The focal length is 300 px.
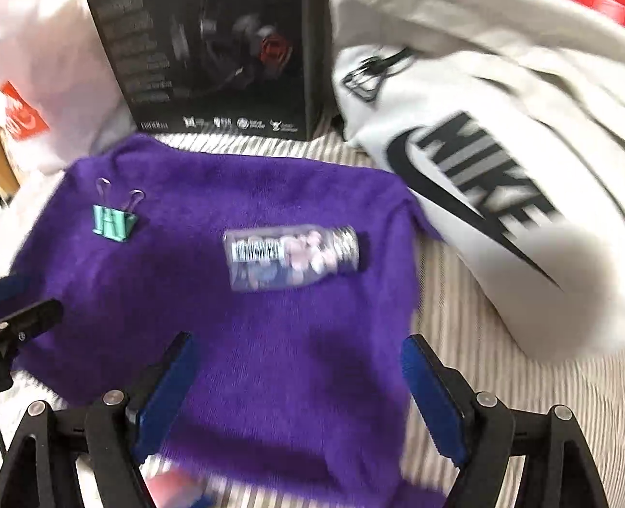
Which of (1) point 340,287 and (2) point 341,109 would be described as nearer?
(1) point 340,287

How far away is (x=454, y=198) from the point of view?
0.541ft

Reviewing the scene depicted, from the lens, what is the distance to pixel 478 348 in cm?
17.5

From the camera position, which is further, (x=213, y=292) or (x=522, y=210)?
(x=213, y=292)

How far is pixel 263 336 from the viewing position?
7.01 inches

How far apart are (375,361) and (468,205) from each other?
105 mm

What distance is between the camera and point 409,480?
133 millimetres

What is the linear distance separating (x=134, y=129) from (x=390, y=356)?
1.188ft

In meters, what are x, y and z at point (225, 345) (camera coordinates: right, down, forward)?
(-0.055, 0.057, 0.175)

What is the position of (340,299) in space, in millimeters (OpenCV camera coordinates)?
(18, 29, 189)

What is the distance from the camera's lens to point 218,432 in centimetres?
14.6

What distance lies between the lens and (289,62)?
205mm

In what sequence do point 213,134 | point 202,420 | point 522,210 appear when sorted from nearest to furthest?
point 522,210 → point 202,420 → point 213,134

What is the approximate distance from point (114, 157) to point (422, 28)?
275mm

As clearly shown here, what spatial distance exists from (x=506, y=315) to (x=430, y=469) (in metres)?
0.113

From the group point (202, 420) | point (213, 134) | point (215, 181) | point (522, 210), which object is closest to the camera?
point (522, 210)

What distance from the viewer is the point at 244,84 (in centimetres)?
22.8

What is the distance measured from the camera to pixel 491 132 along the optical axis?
131mm

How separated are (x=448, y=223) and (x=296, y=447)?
16.5 cm

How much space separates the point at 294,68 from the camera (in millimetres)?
210

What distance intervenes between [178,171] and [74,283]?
0.136 meters

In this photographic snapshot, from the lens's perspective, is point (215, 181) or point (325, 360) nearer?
point (325, 360)

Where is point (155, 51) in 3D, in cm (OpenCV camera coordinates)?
(-14.3, -18.9, 19.9)
